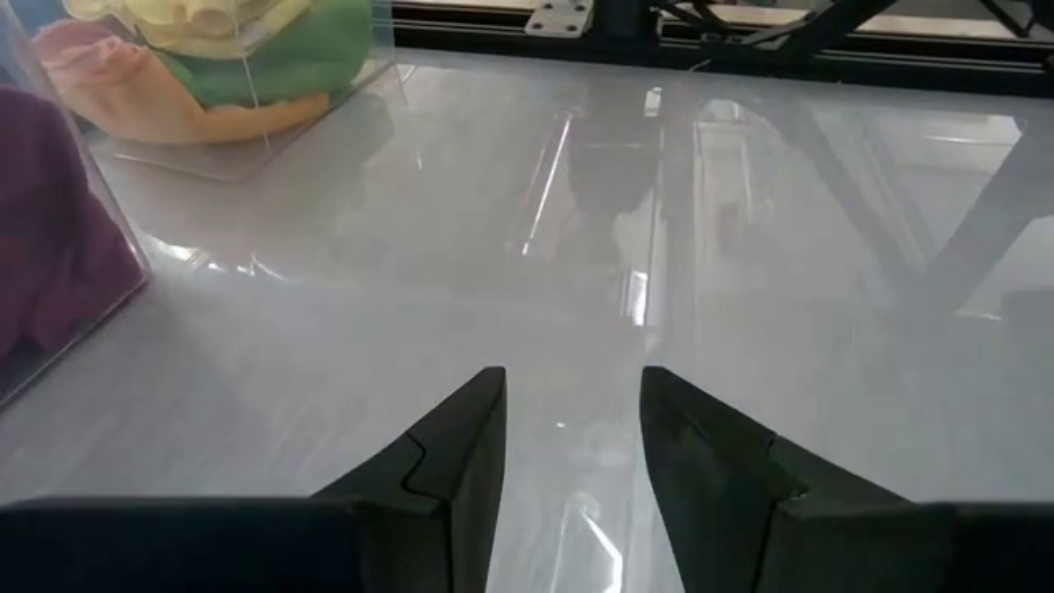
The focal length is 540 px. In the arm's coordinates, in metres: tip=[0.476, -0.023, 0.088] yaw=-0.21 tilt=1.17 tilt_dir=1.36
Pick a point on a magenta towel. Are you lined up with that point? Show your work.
Magenta towel: pixel (71, 272)
Spot straight below the gripper: (566, 576)
Error right in the image ≈ -0.215 m
Error up in the image ≈ 0.114 m
Image right, in the arm's axes = (cos(yaw), sin(yaw)) = (cos(-0.21), sin(-0.21)) = (0.978, -0.208)
Image up, in the arm's axes = (-sin(yaw), cos(yaw)) = (0.208, 0.978)
Move = error right × image right + error up × image up = -0.215 × (0.978, -0.208) + 0.114 × (0.208, 0.978) = (-0.187, 0.156) m
Goal = tip + move = (0.476, -0.023) + (-0.187, 0.156) = (0.289, 0.133) m
Distance to move = √((-0.187)² + 0.156²) = 0.244 m
Lined up (within 0.02 m)? 0.244 ≥ 0.02, so no
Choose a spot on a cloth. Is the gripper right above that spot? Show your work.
Cloth: pixel (308, 63)
Spot straight below the gripper: (566, 576)
Error right in the image ≈ -0.162 m
Error up in the image ≈ 0.308 m
Image right, in the arm's axes = (cos(yaw), sin(yaw)) = (cos(-0.21), sin(-0.21)) = (0.978, -0.208)
Image up, in the arm's axes = (-sin(yaw), cos(yaw)) = (0.208, 0.978)
Move = error right × image right + error up × image up = -0.162 × (0.978, -0.208) + 0.308 × (0.208, 0.978) = (-0.094, 0.335) m
Goal = tip + move = (0.476, -0.023) + (-0.094, 0.335) = (0.382, 0.312) m
Distance to move = √((-0.094)² + 0.335²) = 0.348 m
Lined up (within 0.02 m)? 0.348 ≥ 0.02, so no
